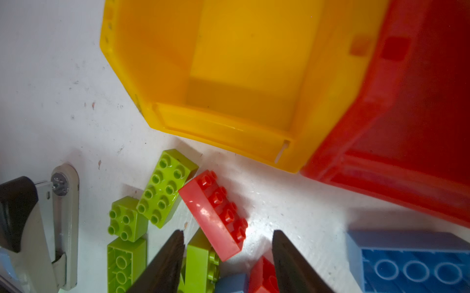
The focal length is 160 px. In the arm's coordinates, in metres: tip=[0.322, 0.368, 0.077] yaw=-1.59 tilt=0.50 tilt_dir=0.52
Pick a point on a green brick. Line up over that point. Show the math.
Green brick: pixel (126, 253)
Spot straight below the gripper: (242, 199)
Gap right in the image ≈ -0.113 m
Gap up in the image ≈ -0.054 m
Image right, in the arm's axes = (cos(yaw), sin(yaw)) = (cos(-1.59), sin(-1.59)) = (-0.019, -1.000)
Image up, in the arm's axes = (-sin(yaw), cos(yaw)) = (1.000, -0.019)
Move = gap right * image right + gap up * image up = -0.113 * (-0.019, -1.000) + (-0.054) * (1.000, -0.019) = (-0.052, 0.114) m
Target = tip + move = (0.322, 0.368) + (-0.052, 0.114) = (0.270, 0.482) m
Distance to move = sqrt((-0.052)^2 + 0.114^2) = 0.125 m
Lined up already (within 0.02 m)? 0.125 >= 0.02, so no
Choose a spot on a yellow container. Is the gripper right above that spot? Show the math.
Yellow container: pixel (242, 75)
Spot straight below the gripper: (242, 199)
Gap right in the image ≈ 0.001 m
Gap up in the image ≈ 0.105 m
Image right, in the arm's axes = (cos(yaw), sin(yaw)) = (cos(-1.59), sin(-1.59)) = (-0.019, -1.000)
Image up, in the arm's axes = (-sin(yaw), cos(yaw)) = (1.000, -0.019)
Move = gap right * image right + gap up * image up = 0.001 * (-0.019, -1.000) + 0.105 * (1.000, -0.019) = (0.105, -0.003) m
Target = tip + move = (0.322, 0.368) + (0.105, -0.003) = (0.427, 0.365) m
Distance to move = sqrt(0.105^2 + (-0.003)^2) = 0.105 m
Lined up (within 0.02 m)? 0.105 >= 0.02, so no
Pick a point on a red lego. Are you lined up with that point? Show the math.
Red lego: pixel (224, 227)
Spot straight below the gripper: (242, 199)
Gap right in the image ≈ -0.009 m
Gap up in the image ≈ -0.010 m
Image right, in the arm's axes = (cos(yaw), sin(yaw)) = (cos(-1.59), sin(-1.59)) = (-0.019, -1.000)
Image up, in the arm's axes = (-sin(yaw), cos(yaw)) = (1.000, -0.019)
Move = gap right * image right + gap up * image up = -0.009 * (-0.019, -1.000) + (-0.010) * (1.000, -0.019) = (-0.010, 0.009) m
Target = tip + move = (0.322, 0.368) + (-0.010, 0.009) = (0.312, 0.377) m
Distance to move = sqrt((-0.010)^2 + 0.009^2) = 0.013 m
Lined up (within 0.02 m)? 0.013 < 0.02, so yes
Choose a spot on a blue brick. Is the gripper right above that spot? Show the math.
Blue brick: pixel (417, 261)
Spot straight below the gripper: (242, 199)
Gap right in the image ≈ 0.117 m
Gap up in the image ≈ -0.020 m
Image right, in the arm's axes = (cos(yaw), sin(yaw)) = (cos(-1.59), sin(-1.59)) = (-0.019, -1.000)
Image up, in the arm's axes = (-sin(yaw), cos(yaw)) = (1.000, -0.019)
Move = gap right * image right + gap up * image up = 0.117 * (-0.019, -1.000) + (-0.020) * (1.000, -0.019) = (-0.022, -0.117) m
Target = tip + move = (0.322, 0.368) + (-0.022, -0.117) = (0.300, 0.251) m
Distance to move = sqrt((-0.022)^2 + (-0.117)^2) = 0.119 m
Lined up (within 0.02 m)? 0.119 >= 0.02, so no
